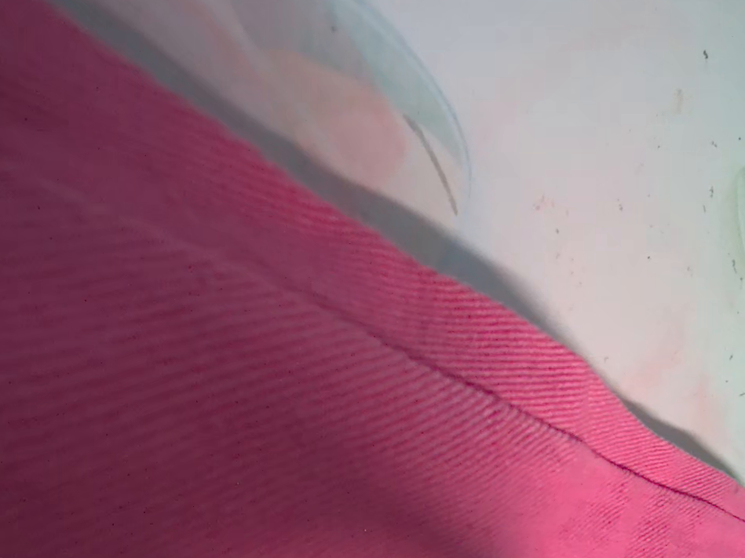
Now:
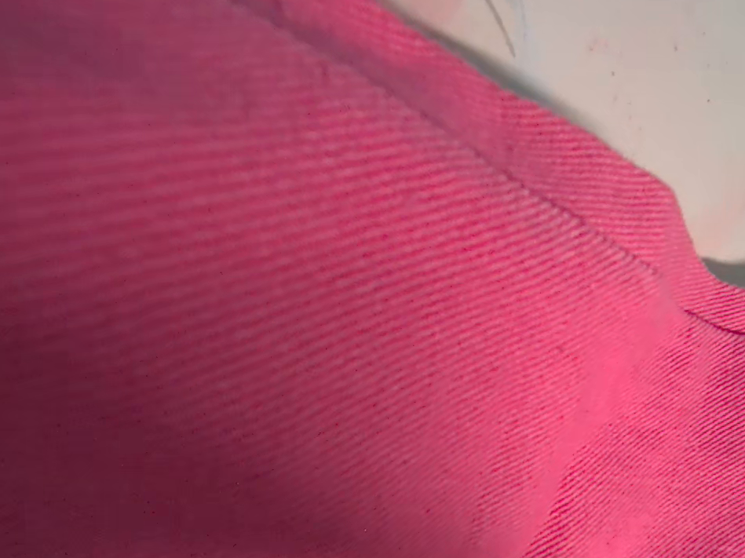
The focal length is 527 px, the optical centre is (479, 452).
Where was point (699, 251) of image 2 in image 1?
[629, 399]
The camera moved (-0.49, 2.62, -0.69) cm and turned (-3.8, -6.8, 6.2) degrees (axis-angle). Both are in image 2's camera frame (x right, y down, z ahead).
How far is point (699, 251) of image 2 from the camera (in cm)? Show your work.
In image 1: (629, 399)
Lens distortion: small, but non-square pixels can throw off triangulation
Estimated depth ≈ 16.1 cm
